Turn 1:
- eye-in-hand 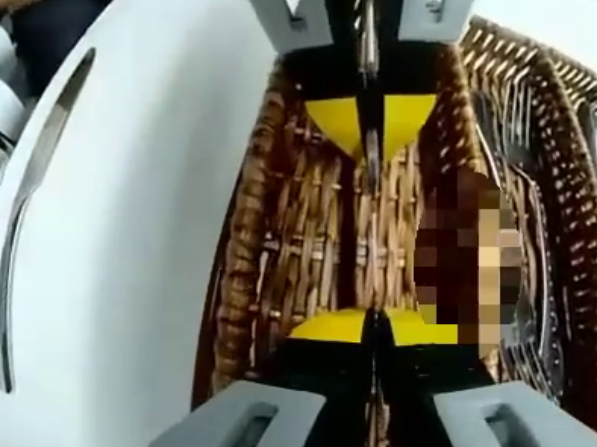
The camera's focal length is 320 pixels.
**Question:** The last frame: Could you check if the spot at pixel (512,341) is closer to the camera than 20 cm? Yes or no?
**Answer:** Yes

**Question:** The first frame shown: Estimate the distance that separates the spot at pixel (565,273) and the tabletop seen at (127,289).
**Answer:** 23.6 cm

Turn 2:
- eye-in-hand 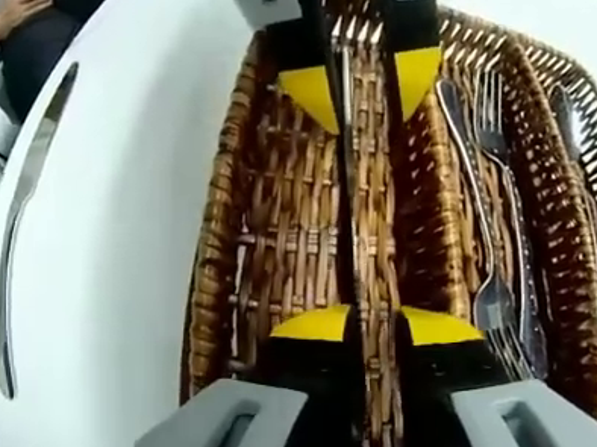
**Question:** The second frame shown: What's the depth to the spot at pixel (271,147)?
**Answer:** 16.9 cm

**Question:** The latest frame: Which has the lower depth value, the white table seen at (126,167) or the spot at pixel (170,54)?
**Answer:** The white table seen at (126,167)

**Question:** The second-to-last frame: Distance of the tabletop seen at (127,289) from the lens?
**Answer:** 13.5 cm

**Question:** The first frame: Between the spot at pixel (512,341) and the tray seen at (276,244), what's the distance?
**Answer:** 13.3 cm

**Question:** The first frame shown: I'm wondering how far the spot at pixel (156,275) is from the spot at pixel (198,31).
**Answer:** 16.8 cm

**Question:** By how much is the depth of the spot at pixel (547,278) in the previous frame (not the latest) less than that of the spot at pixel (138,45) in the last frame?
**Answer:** 5.2 cm

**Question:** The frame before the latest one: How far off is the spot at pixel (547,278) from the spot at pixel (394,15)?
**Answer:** 16.9 cm

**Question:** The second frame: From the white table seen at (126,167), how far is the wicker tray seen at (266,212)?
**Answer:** 8.9 cm

